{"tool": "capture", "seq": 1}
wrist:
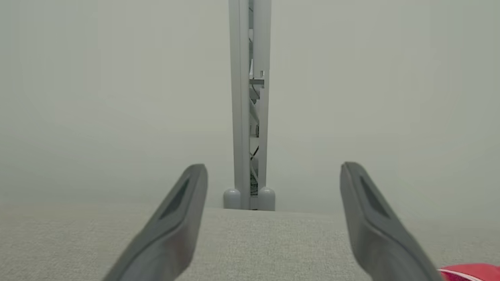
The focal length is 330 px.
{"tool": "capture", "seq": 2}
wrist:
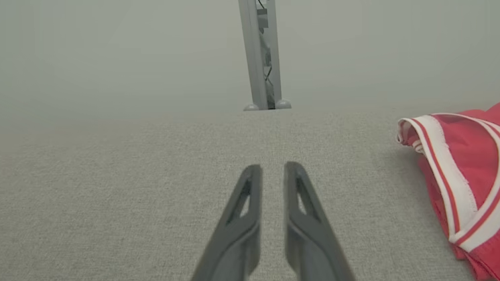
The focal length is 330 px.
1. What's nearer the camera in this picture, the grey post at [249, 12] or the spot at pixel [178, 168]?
The spot at pixel [178, 168].
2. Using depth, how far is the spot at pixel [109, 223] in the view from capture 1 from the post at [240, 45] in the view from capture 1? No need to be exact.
39 centimeters.
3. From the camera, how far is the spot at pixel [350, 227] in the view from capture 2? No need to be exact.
26 centimeters.
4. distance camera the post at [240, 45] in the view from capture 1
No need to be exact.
63 centimeters.
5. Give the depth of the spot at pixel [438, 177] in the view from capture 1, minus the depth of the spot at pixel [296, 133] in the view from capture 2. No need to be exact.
28 centimeters.
